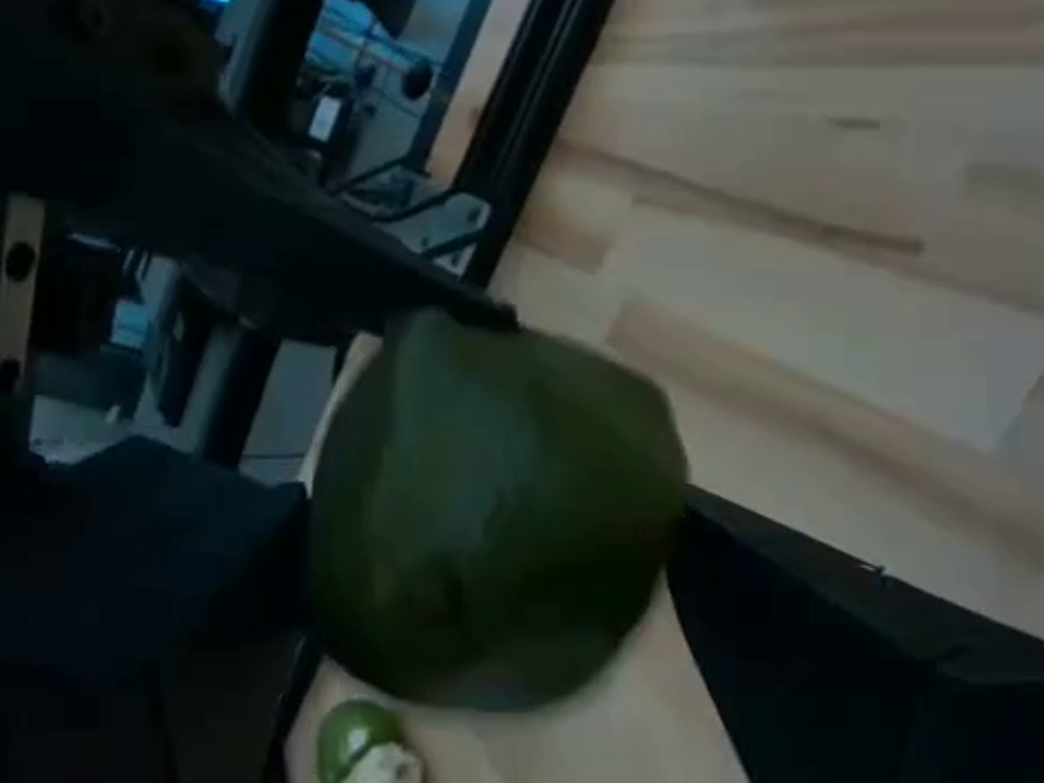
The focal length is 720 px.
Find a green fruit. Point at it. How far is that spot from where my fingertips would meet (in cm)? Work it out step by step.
Where the fingertips would meet: pixel (496, 511), depth ≈ 10.9 cm
Green fruit: pixel (504, 473), depth ≈ 8.8 cm
Forward = object depth - fingertip depth = 8.8 - 10.9 = -2.1 cm
Right of the fingertips ≈ -0.1 cm
Down from the fingertips ≈ -0.8 cm
Straight-line distance = √(forward² + right² + down²) = √((-2.1)² + (-0.1)² + (-0.8)²) = 2.2 cm
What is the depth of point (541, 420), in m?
0.092
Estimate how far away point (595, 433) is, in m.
0.094
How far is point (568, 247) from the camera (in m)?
0.408
